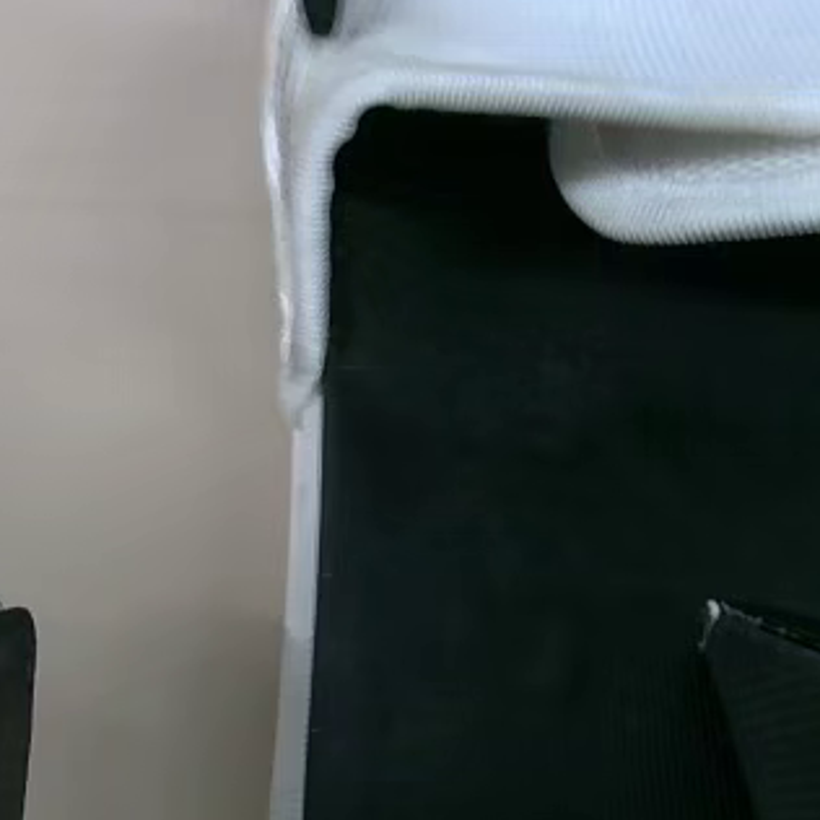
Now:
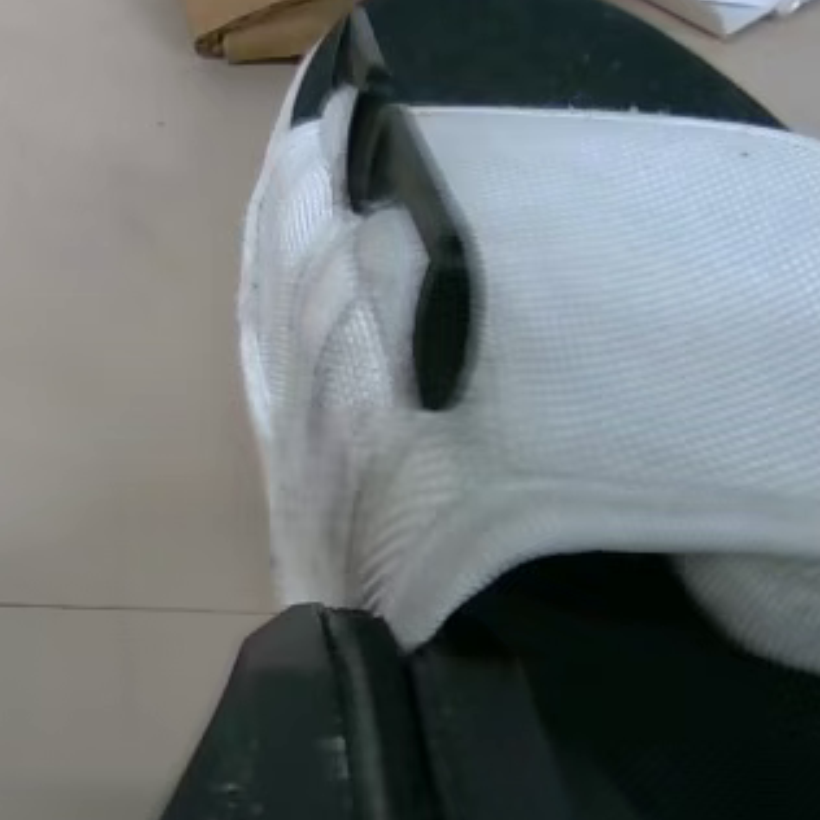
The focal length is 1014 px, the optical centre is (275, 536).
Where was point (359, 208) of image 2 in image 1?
out of view
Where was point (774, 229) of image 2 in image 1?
out of view
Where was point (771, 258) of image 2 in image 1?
out of view
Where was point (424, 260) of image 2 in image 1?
out of view
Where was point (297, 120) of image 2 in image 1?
out of view
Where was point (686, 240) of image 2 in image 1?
out of view
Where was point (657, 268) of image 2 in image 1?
out of view
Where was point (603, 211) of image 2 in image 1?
out of view
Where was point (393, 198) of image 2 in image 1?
out of view
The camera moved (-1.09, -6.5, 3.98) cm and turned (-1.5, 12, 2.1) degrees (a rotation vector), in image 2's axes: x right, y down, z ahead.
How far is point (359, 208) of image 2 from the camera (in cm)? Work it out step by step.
Same point in image 1: out of view, so can't triangulate
Depth by eye ≈ 10.3 cm
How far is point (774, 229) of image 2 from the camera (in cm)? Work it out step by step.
Same point in image 1: out of view, so can't triangulate
Depth by eye ≈ 10.4 cm
